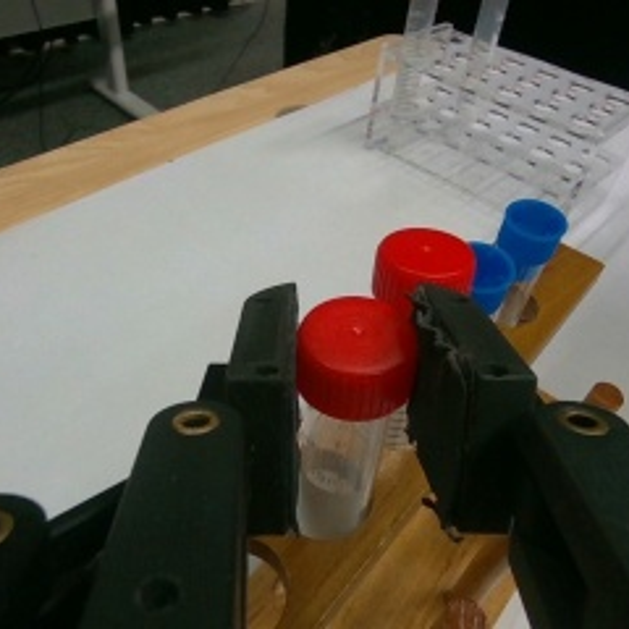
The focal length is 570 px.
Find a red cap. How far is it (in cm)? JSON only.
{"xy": [357, 344], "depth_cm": 9.2}
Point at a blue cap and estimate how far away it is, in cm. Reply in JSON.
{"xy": [535, 224], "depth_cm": 15.3}
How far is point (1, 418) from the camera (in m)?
0.237
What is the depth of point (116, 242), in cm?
32.3
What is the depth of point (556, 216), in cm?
15.2
